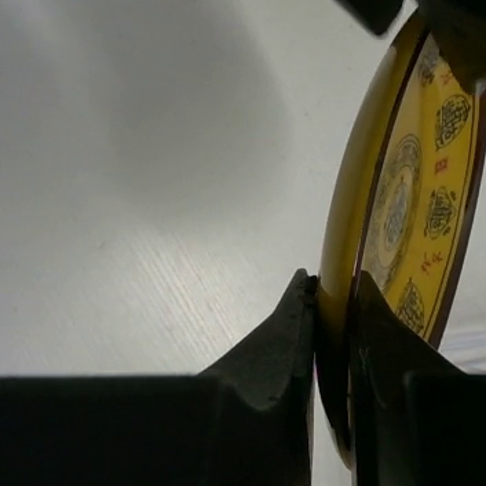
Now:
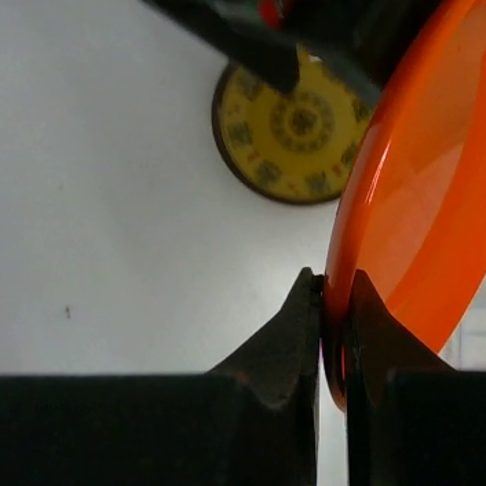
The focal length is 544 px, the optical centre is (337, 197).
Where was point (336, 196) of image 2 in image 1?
hidden
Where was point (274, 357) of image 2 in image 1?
on the gripper
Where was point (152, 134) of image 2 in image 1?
[113, 164]
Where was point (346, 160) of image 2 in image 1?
hidden
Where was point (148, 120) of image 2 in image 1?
[108, 148]
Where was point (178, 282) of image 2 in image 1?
[146, 332]
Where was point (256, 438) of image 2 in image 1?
on the gripper
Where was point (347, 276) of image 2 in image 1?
on the gripper
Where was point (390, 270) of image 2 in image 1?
out of view
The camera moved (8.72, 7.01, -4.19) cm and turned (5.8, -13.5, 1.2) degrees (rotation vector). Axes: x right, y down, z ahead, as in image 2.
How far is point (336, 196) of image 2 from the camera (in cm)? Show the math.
In image 1: hidden, so can't triangulate
Depth ≈ 46.2 cm
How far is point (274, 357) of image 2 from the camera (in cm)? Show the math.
In image 1: it moves with the camera, so can't triangulate
Depth ≈ 8.7 cm
